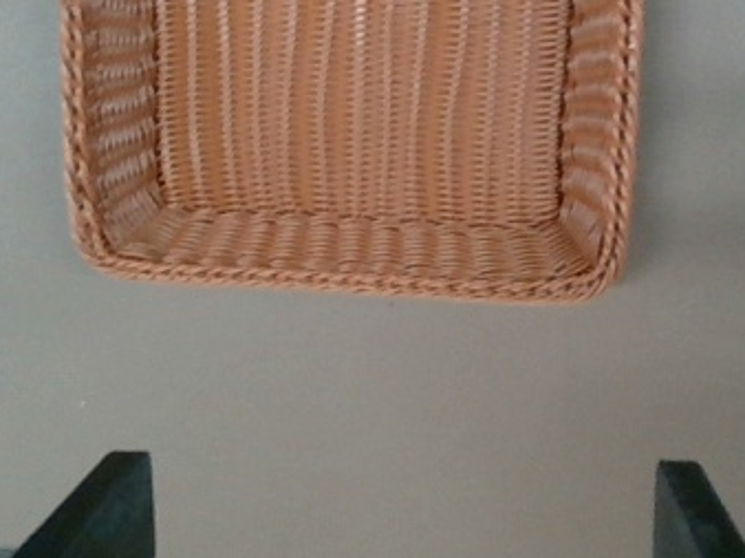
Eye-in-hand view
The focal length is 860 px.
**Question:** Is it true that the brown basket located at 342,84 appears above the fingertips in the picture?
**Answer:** Yes

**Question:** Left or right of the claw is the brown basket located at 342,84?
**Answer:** Left

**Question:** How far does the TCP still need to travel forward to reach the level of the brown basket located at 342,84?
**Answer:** 16.2in

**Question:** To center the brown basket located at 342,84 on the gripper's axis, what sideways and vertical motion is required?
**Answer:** Left: 2.6in; up: 3.6in

